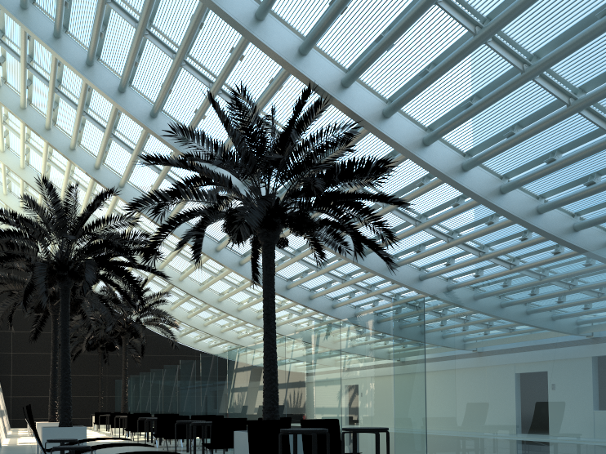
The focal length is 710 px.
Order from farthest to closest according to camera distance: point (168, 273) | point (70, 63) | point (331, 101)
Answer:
point (168, 273)
point (70, 63)
point (331, 101)

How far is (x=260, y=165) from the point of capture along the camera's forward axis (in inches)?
495

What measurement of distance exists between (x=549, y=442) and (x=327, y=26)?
8.03 metres

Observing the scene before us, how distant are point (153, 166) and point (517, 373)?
51.6ft

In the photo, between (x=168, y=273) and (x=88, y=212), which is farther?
(x=168, y=273)

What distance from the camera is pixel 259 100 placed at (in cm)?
1581

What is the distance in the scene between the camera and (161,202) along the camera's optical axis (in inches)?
546

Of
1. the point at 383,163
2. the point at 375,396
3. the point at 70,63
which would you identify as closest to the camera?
the point at 375,396

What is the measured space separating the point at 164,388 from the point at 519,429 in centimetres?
1907

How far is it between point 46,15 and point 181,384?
11156 millimetres

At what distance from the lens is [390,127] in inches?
557

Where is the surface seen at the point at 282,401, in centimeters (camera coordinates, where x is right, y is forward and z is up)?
(-44, 1502, -373)

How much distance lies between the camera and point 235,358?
17.8 metres

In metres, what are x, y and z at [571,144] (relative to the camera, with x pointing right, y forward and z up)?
(4.73, 13.34, 1.40)

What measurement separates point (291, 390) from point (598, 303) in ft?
28.2

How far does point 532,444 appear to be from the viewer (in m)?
7.80

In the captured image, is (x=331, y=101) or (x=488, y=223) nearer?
(x=331, y=101)

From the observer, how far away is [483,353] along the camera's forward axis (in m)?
8.86

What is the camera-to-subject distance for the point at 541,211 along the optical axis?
15.0 m

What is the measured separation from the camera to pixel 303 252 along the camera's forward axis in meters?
22.0

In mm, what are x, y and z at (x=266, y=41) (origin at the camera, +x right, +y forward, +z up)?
(-660, 13569, 3217)

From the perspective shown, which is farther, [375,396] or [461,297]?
[375,396]

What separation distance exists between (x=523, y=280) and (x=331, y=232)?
691 centimetres
